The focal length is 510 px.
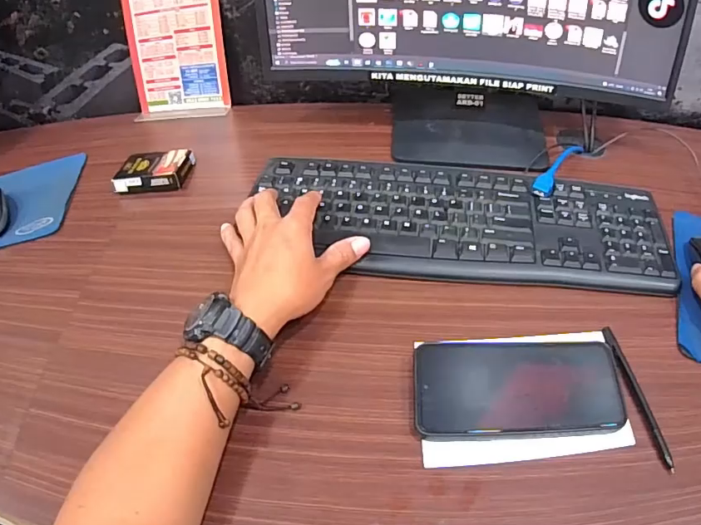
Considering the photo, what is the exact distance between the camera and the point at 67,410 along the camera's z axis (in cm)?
37.8

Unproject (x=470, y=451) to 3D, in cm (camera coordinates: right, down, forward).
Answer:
(8.3, 13.3, 33.6)

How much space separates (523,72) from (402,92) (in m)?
0.203

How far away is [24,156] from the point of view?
0.675 m

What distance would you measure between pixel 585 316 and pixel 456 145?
26.5cm

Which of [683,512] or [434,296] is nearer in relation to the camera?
[683,512]

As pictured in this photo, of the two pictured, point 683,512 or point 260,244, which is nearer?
point 683,512

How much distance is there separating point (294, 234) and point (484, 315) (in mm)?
173

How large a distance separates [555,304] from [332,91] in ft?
1.523

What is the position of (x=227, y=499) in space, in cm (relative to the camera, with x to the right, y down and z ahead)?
(-8.8, 16.5, 32.4)

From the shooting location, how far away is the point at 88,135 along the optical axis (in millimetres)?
701

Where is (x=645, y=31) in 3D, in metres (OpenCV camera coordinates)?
(0.332, -0.268, 0.469)

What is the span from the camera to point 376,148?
60.1 centimetres

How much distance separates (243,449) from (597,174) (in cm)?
48.6

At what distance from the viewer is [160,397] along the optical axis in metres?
0.306

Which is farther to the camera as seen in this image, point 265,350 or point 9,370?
point 9,370

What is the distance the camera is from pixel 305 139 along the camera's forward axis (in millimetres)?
626

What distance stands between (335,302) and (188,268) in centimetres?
15.3

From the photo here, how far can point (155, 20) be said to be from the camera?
63.6 centimetres

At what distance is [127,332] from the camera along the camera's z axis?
0.432 meters

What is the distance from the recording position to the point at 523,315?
41.9 cm
